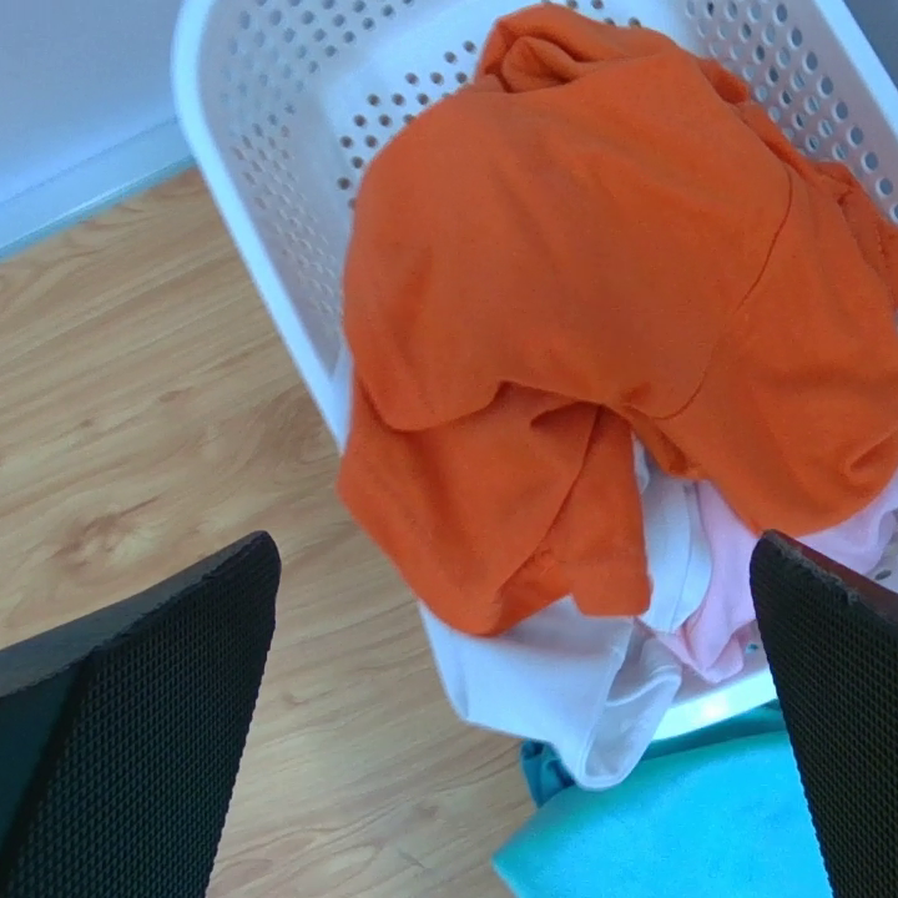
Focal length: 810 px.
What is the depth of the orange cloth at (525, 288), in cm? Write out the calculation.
True size ≈ 19.7 cm
Edges: (378, 154), (796, 533)
Size in pixels = √((796 - 378)² + (533 - 154)²) = 564 px
Distance = focal length × true size / size in pixels = 810 × 19.7 / 564 = 28.3 cm
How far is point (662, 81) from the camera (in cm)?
28.1
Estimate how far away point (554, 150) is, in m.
0.277
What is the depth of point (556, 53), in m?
0.295
